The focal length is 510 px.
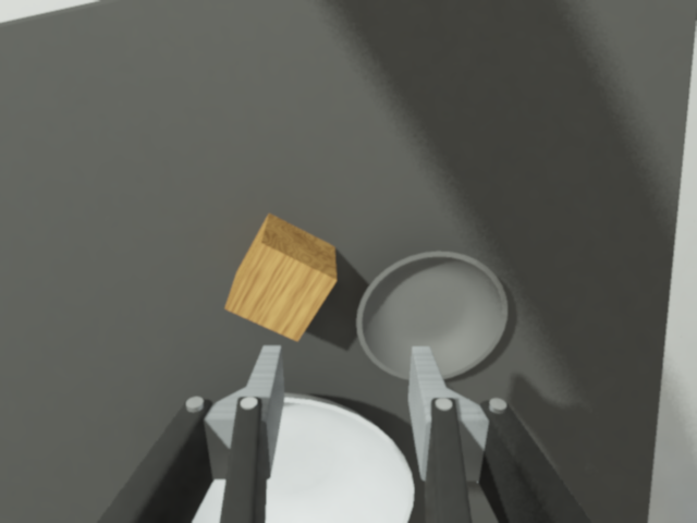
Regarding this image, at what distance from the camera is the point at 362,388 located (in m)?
0.33

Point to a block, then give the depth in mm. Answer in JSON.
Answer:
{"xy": [283, 278], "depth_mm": 248}

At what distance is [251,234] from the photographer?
281mm

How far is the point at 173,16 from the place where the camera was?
0.765 ft

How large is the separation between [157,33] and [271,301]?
0.450 feet

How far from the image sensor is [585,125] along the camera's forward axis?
0.26 m

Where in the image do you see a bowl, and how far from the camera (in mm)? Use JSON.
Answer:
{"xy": [432, 313], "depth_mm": 304}

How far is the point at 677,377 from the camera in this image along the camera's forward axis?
4.173 feet

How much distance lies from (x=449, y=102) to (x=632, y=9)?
0.10m

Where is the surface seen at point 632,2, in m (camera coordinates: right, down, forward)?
(0.135, -0.123, 0.240)

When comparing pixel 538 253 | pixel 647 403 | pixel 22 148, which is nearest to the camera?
pixel 22 148

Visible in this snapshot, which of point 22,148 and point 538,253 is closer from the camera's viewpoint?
point 22,148

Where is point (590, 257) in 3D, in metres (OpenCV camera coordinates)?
(0.143, -0.002, 0.298)

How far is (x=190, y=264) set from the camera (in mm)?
287

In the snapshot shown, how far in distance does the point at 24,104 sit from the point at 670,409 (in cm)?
153.4

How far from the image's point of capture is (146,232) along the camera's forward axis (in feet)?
0.91

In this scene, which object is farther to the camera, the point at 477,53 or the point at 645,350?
the point at 645,350

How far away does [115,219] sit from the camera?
0.897 feet

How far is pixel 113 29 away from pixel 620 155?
263mm
